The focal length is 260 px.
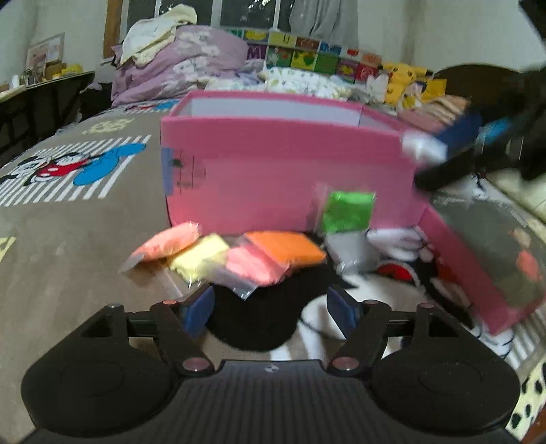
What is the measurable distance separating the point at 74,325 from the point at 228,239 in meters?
0.150

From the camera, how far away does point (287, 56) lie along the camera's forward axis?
4.713 feet

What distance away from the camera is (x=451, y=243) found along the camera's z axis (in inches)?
8.77

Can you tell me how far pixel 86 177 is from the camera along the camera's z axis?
303mm

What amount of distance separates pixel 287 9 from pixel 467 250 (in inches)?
69.58

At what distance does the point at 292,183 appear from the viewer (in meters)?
0.211

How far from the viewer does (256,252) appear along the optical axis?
0.180 meters

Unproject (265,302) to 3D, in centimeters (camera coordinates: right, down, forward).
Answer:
(-0.4, 5.2, 17.3)

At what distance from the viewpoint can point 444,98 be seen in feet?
2.975

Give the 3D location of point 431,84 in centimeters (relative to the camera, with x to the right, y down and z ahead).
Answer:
(98.6, -87.8, 115.7)

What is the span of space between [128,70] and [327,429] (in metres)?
1.344

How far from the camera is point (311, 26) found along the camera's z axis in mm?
1288

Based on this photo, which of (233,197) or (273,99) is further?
(273,99)

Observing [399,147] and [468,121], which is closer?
[468,121]

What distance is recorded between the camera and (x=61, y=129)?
45.30 inches

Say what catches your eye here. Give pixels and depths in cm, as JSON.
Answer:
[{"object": "pink lid", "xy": [477, 273], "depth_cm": 18.4}, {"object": "yellow bag", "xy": [198, 259], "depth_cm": 18.7}, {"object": "pink bag", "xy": [253, 268], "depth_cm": 17.3}, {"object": "salmon bag", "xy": [167, 241], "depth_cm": 17.3}, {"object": "cartoon-print blanket", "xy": [68, 239], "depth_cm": 19.3}, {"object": "orange bag", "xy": [286, 248], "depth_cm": 18.5}]

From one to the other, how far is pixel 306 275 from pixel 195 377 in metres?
0.152

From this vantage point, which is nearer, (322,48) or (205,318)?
(205,318)
